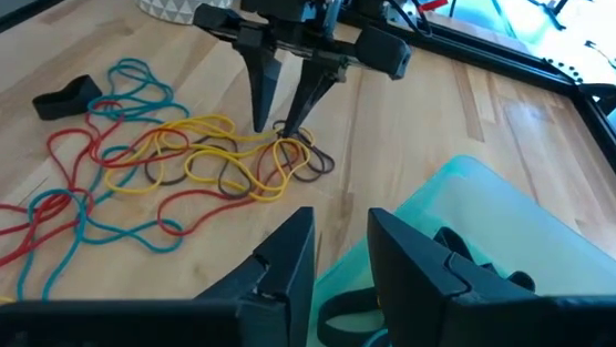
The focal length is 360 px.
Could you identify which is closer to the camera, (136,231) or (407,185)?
(136,231)

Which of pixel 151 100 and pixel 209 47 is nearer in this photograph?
pixel 151 100

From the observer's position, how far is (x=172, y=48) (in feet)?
1.358

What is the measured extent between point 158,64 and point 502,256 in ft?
1.279

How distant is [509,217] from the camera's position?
30.7 centimetres

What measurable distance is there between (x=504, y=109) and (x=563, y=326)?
532 millimetres

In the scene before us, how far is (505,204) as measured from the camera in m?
0.301

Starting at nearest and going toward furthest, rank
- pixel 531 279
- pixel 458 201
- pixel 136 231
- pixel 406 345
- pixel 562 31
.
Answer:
pixel 406 345 < pixel 136 231 < pixel 531 279 < pixel 458 201 < pixel 562 31

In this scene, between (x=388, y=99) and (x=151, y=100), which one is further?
(x=388, y=99)

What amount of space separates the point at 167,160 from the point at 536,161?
414mm

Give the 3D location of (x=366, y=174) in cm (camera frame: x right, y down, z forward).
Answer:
(5.6, 0.1, 34.7)

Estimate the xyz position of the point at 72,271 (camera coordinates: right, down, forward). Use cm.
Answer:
(-14.7, 6.1, 22.9)

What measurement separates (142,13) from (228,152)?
262 millimetres

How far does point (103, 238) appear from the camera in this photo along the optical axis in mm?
247

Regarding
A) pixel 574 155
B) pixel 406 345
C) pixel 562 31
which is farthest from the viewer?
pixel 562 31

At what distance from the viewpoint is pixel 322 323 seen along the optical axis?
0.750 ft

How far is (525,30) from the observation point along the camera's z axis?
3248mm

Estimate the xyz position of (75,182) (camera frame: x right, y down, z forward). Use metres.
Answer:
(-0.173, 0.006, 0.271)

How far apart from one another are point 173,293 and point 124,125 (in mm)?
163

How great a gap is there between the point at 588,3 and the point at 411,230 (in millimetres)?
4696

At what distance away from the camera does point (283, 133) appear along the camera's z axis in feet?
1.051

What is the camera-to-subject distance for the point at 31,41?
0.367 metres

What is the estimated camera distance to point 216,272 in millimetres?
250
